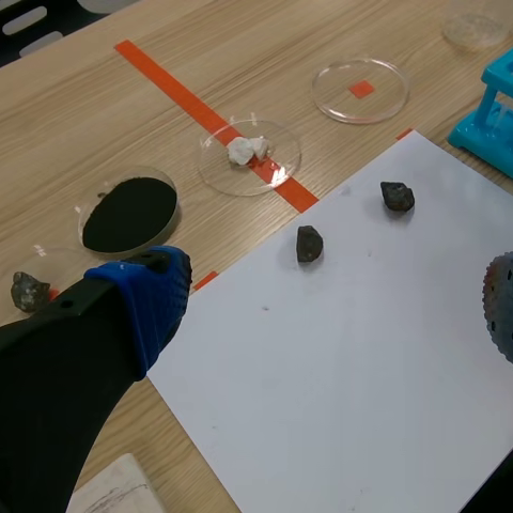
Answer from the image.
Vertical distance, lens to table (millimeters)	272
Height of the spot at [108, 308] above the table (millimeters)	194
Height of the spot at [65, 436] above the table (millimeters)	190
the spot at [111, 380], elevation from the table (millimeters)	182
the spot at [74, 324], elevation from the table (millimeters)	202
